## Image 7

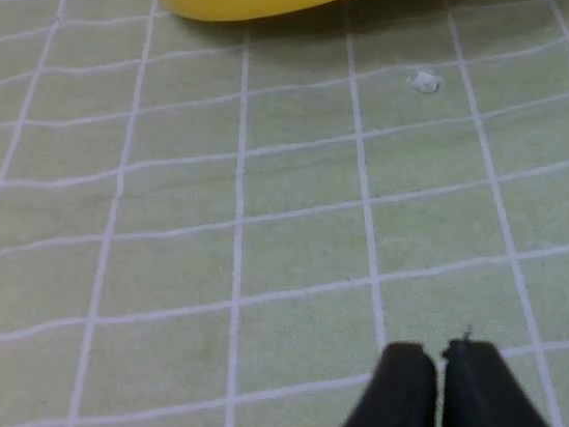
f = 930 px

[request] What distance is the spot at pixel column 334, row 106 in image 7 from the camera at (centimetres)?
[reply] About 39.1 cm
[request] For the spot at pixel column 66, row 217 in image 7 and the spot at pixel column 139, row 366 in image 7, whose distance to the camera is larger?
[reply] The spot at pixel column 66, row 217 in image 7
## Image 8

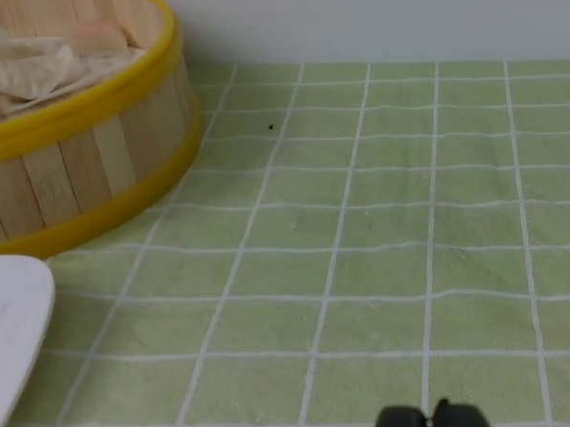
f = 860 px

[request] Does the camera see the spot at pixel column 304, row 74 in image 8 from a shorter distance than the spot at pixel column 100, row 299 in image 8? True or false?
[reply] False
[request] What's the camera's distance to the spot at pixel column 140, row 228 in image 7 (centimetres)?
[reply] About 35.9 cm
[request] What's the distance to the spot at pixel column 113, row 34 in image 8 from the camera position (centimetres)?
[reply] About 59.4 cm
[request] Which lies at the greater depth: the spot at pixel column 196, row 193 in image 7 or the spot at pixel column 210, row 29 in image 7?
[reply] The spot at pixel column 210, row 29 in image 7
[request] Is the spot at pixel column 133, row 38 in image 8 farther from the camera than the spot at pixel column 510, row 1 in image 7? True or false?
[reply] True
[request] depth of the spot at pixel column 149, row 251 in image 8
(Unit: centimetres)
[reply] About 44.4 cm
